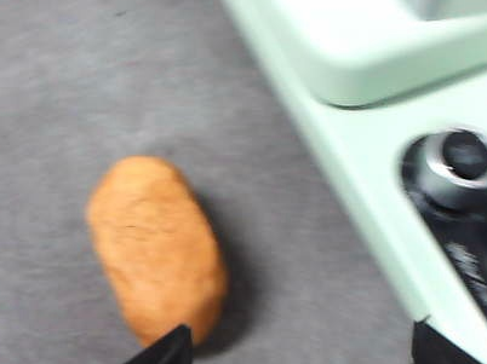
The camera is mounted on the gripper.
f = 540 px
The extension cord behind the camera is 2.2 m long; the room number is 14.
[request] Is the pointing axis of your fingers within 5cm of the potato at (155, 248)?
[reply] Nope.
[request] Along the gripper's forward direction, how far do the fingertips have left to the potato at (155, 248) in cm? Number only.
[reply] 10.9
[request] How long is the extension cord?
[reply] 2.2 m
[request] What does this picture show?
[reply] A rounded orange-brown object lies on a grey surface beside a pale green item with a black panel and a knob.
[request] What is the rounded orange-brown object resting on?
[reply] It is resting on a grey surface.
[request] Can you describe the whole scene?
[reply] A smooth, oblong orange-brown object lies on a plain grey surface. To its right is a pale green item with a raised part and a black panel carrying a silver and black knob. Dark tips, likely of a gripper, show at the bottom edge, and the image is a little blurry.
